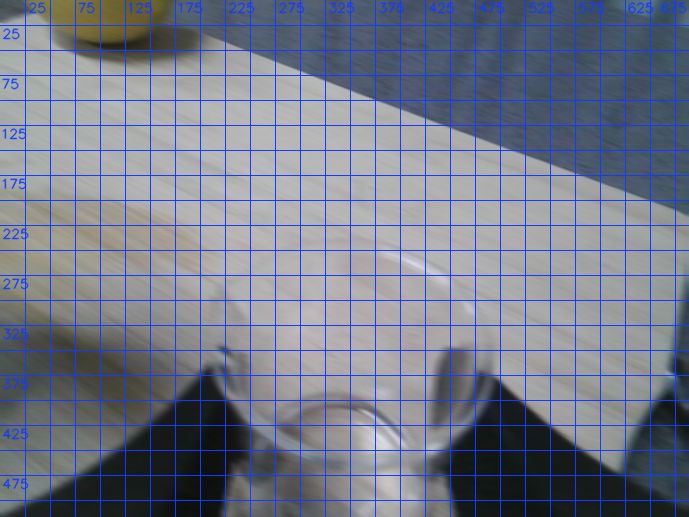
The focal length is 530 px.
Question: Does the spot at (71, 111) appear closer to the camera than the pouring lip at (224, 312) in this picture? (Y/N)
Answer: N.

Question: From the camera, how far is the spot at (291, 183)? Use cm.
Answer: Approximately 22.3cm.

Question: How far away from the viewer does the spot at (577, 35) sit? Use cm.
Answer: Roughly 42.3cm.

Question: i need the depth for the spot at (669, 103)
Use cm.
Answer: I'd say 34.8cm.

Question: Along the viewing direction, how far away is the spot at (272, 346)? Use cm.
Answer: It's roughly 12.8cm from the lens.

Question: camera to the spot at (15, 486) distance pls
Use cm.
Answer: Maybe 12.8cm.

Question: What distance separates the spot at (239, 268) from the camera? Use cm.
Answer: 18.5cm from the camera.

